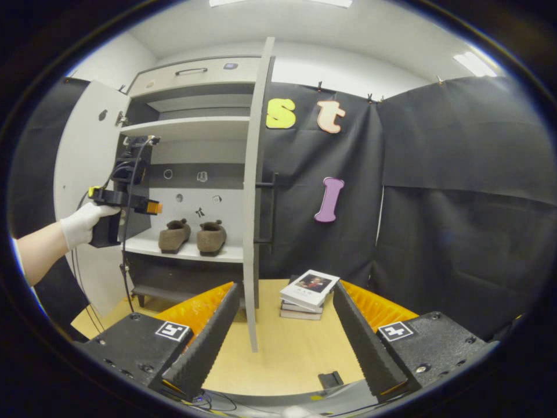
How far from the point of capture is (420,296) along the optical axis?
679 millimetres

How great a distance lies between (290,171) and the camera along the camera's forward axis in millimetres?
1028

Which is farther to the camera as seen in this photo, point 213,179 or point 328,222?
point 328,222

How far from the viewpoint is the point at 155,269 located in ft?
2.19

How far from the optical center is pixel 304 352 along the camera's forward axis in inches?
16.79

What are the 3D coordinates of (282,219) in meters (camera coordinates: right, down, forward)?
(0.025, 0.067, 1.068)

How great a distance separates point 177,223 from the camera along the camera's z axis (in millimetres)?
574

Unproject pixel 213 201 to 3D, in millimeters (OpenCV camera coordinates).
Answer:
(-284, -39, 772)

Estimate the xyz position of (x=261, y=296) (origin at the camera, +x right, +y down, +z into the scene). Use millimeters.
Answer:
(-82, 466, 777)

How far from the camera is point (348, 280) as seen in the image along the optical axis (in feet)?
3.86

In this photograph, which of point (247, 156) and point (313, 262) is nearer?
point (247, 156)

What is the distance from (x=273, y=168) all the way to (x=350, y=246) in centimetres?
74.7

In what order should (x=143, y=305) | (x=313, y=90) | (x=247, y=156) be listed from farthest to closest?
(x=313, y=90), (x=143, y=305), (x=247, y=156)

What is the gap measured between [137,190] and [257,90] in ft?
2.25

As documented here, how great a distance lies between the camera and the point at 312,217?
3.560 ft

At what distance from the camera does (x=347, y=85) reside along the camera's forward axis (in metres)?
0.97

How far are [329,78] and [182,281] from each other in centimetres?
159.9

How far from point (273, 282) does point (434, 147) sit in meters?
1.19

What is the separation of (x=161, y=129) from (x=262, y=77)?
1.479 feet

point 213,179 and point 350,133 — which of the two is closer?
point 213,179

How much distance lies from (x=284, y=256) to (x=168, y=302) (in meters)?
0.73

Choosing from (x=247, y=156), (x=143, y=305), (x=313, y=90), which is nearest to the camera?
(x=247, y=156)

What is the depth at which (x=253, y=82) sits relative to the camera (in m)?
0.43
